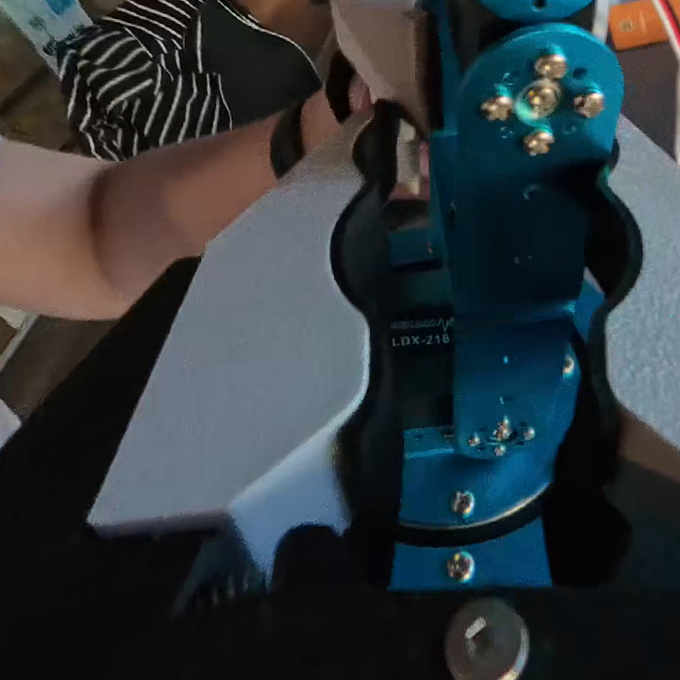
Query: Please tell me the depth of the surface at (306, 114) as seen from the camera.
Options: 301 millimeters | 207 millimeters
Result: 301 millimeters
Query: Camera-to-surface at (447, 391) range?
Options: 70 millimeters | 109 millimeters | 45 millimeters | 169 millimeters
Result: 169 millimeters
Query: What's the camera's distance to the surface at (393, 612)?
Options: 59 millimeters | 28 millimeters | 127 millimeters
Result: 59 millimeters
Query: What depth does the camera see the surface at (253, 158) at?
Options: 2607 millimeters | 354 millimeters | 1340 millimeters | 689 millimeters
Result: 354 millimeters
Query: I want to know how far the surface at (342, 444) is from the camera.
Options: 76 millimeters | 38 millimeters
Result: 76 millimeters
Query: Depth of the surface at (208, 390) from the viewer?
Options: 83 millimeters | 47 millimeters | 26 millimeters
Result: 83 millimeters
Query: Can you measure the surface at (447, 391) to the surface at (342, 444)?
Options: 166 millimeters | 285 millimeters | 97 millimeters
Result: 97 millimeters
